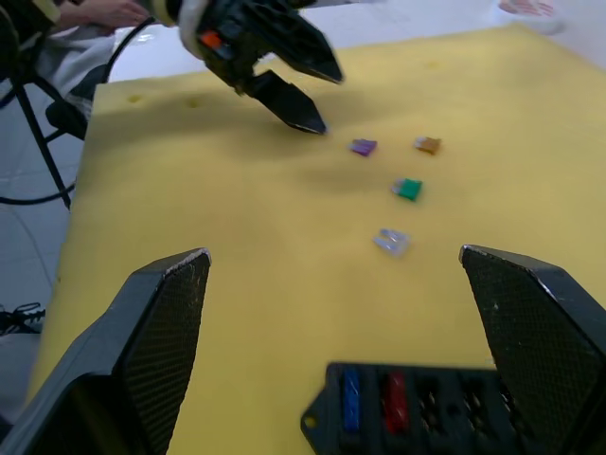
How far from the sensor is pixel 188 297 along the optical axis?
87mm

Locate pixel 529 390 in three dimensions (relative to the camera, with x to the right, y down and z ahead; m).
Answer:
(0.047, 0.033, 0.074)

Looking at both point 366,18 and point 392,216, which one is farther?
point 366,18

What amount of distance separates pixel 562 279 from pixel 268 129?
25.8cm

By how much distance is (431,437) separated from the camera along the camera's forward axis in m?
0.137

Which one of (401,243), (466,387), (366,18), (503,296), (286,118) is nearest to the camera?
(503,296)

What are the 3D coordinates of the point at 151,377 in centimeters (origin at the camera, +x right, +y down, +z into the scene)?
(-2.6, 2.7, 6.5)

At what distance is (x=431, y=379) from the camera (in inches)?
5.87

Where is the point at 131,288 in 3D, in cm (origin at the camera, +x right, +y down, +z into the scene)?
(-3.3, 1.2, 7.2)

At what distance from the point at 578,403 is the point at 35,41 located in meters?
0.368

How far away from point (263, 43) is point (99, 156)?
15.5cm

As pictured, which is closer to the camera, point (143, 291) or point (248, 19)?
point (143, 291)

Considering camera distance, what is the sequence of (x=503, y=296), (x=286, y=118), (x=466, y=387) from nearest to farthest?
1. (x=503, y=296)
2. (x=466, y=387)
3. (x=286, y=118)

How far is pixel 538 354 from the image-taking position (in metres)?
0.071

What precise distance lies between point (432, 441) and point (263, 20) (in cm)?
25.1

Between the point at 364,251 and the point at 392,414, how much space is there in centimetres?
9.4

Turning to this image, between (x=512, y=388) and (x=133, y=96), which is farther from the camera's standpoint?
(x=133, y=96)

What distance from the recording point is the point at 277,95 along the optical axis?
30.3 centimetres

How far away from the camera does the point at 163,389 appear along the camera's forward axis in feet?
0.228

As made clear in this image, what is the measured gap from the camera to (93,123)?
0.323 metres

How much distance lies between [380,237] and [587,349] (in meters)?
0.165

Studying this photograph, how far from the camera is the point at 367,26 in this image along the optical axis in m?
0.499

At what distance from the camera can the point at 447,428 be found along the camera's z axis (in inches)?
5.44
